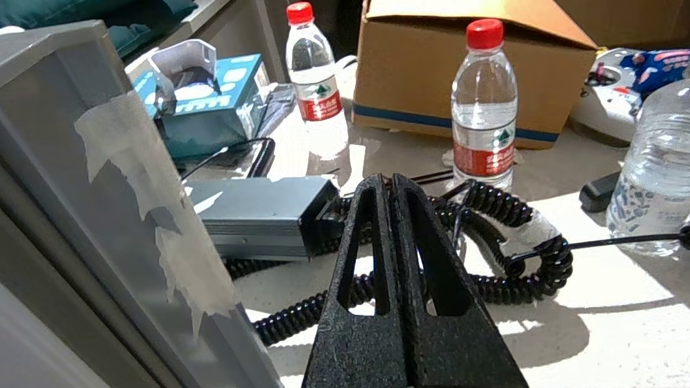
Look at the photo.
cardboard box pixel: [416, 73]
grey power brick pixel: [259, 215]
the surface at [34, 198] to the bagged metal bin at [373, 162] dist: Not in frame.
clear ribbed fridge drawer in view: N.
